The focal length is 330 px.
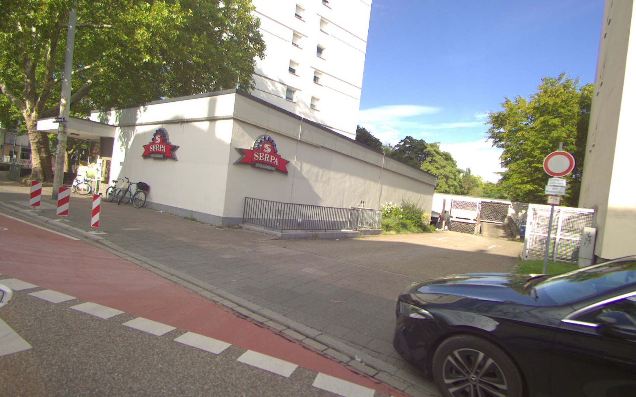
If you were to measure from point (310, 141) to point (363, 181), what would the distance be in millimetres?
5251

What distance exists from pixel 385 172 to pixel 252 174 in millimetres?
10897

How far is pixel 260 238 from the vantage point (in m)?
9.85

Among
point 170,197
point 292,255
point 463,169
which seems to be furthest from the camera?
point 463,169

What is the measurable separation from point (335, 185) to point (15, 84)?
24.7m

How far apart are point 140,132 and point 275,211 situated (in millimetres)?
7358

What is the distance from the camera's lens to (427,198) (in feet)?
90.0

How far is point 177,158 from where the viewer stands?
41.7 feet

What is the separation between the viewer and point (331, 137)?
15208 millimetres

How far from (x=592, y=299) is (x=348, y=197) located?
49.1 ft

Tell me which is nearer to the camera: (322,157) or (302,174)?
(302,174)

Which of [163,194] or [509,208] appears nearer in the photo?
[163,194]

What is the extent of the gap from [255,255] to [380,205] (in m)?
14.0

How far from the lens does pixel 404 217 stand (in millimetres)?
22593

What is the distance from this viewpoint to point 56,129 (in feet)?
51.5

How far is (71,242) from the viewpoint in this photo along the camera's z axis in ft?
22.5

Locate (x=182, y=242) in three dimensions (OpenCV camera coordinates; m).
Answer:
(-3.41, 0.84, 8.15)

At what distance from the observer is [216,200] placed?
1121 centimetres

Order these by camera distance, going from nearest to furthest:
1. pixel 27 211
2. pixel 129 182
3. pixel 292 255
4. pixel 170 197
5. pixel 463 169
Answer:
1. pixel 292 255
2. pixel 27 211
3. pixel 170 197
4. pixel 129 182
5. pixel 463 169

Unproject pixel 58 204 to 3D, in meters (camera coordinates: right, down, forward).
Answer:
(-7.09, -0.07, 8.88)

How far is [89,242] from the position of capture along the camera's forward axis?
7130 mm

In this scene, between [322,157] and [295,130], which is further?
[322,157]

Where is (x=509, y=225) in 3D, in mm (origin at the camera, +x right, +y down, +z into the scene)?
(20924, 1923, 35919)
